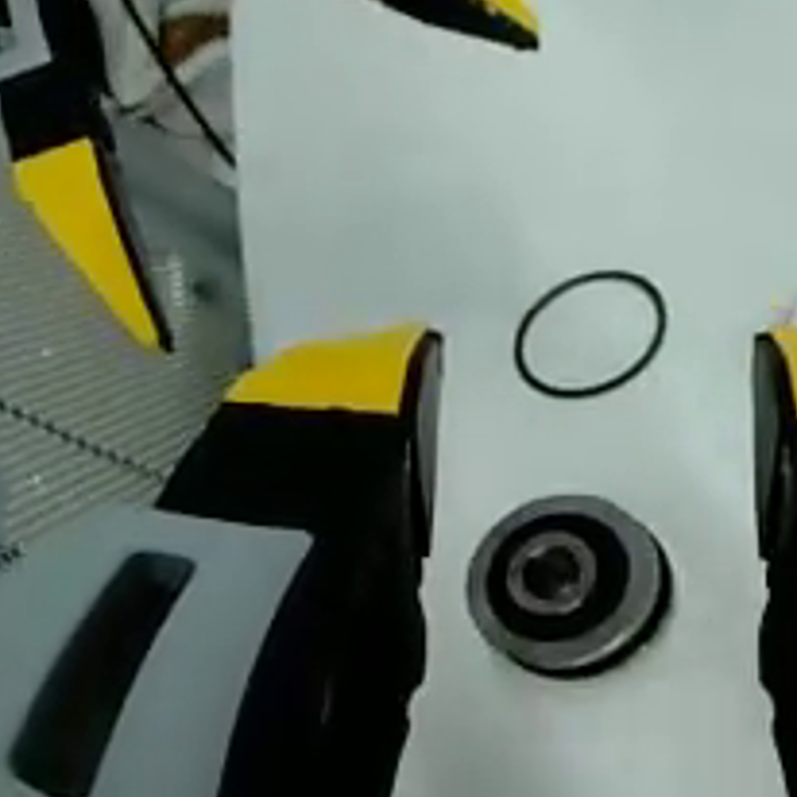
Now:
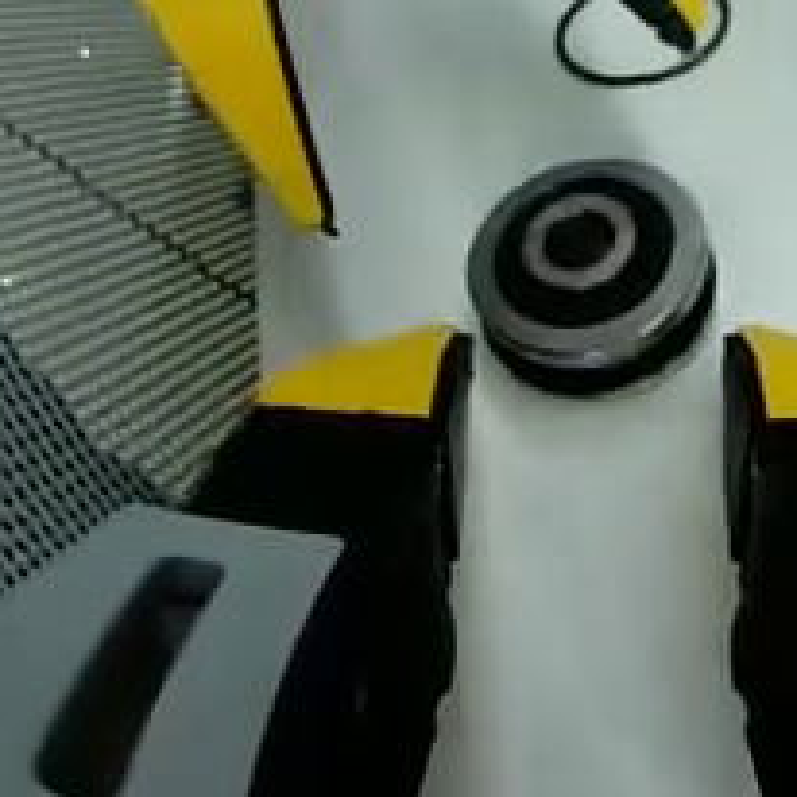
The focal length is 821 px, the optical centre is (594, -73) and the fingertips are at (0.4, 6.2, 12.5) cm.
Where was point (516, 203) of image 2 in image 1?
[496, 540]
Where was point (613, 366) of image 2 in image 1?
[593, 662]
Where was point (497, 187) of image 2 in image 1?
[482, 527]
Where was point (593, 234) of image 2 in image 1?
[562, 569]
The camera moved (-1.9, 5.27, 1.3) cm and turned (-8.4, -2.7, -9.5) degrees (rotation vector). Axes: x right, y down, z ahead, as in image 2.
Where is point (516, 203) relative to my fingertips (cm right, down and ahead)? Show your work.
Match in image 1: (496, 540)
Lens distortion: too large to triangulate
Depth ≈ 14.1 cm
Right of the camera ≈ -1.4 cm
Down from the camera ≈ 4.9 cm
From the fingertips = (right, down, depth) - fingertips = (-1.4, 4.9, 14.1) - (0.4, 6.2, 12.5) = (-1.8, -1.3, 1.6) cm
Between the fingers? no
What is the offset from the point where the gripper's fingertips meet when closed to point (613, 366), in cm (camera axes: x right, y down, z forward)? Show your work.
Match in image 1: (593, 662)
Lens distortion: too large to triangulate
Depth ≈ 11.4 cm
Right of the camera ≈ 0.3 cm
Down from the camera ≈ 6.8 cm
From the fingertips = (right, down, depth) - fingertips = (0.3, 6.8, 11.4) - (0.4, 6.2, 12.5) = (-0.1, 0.6, -1.1) cm
Between the fingers? yes
